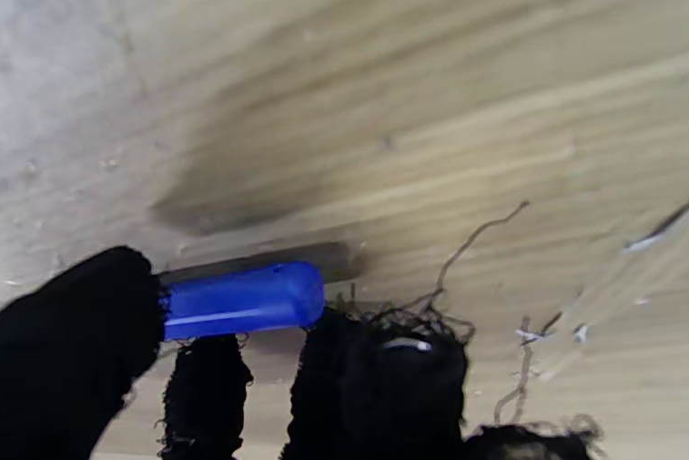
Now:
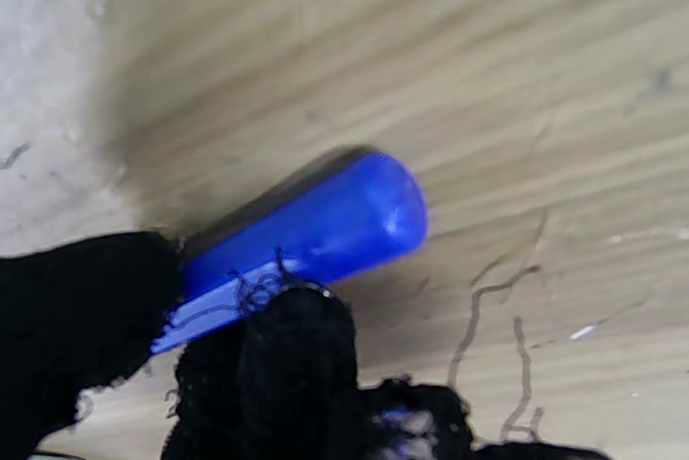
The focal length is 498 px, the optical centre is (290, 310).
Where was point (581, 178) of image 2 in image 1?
[360, 207]
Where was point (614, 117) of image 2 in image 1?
[366, 165]
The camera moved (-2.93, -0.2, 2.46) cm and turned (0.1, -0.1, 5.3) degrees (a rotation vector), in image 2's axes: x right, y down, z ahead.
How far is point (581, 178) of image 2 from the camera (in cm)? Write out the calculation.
Same point in image 1: (360, 207)
Lens distortion: small
Without the rotation = (360, 207) rotated by (-0.1, 0.1, -5.3) degrees = (351, 202)
Parallax in x = 351 − 581 = -230 px
Pixels from centre = 351 − 290 = 61 px
Depth = (focal length × move right − pixels from centre × move ahead) ÷ parallax = (498 × (-2.93) − 61 × 2.46) ÷ (-230) = (-1459.14 − 150.06) ÷ (-230) = -1609.2 ÷ (-230) = 7.0 cm
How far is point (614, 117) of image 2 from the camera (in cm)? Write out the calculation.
Same point in image 1: (366, 165)
Lens distortion: small
Without the rotation = (366, 165) rotated by (-0.1, 0.1, -5.3) degrees = (353, 159)
Parallax in x = 353 − 614 = -261 px
Pixels from centre = 353 − 290 = 63 px
Depth = (focal length × move right − pixels from centre × move ahead) ÷ parallax = (498 × (-2.93) − 63 × 2.46) ÷ (-261) = (-1459.14 − 154.98) ÷ (-261) = -1614.12 ÷ (-261) = 6.2 cm
